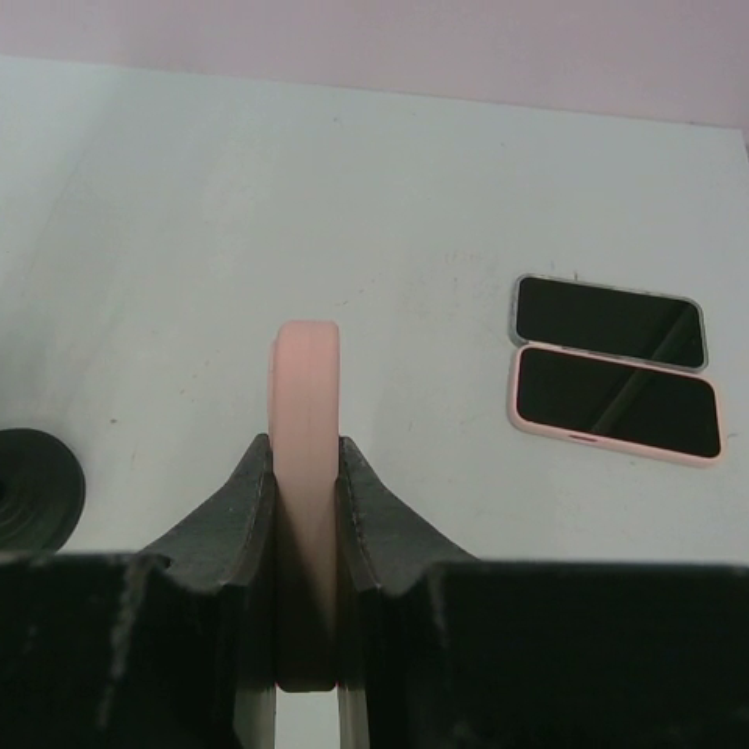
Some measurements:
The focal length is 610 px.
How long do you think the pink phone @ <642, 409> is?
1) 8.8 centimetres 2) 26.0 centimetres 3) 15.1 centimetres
3) 15.1 centimetres
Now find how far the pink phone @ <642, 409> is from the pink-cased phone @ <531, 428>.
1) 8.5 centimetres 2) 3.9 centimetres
1) 8.5 centimetres
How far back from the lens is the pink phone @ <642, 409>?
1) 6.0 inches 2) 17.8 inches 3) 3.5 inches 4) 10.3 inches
2) 17.8 inches
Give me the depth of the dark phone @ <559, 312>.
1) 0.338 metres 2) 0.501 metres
2) 0.501 metres
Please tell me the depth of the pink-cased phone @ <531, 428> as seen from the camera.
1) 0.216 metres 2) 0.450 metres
2) 0.450 metres
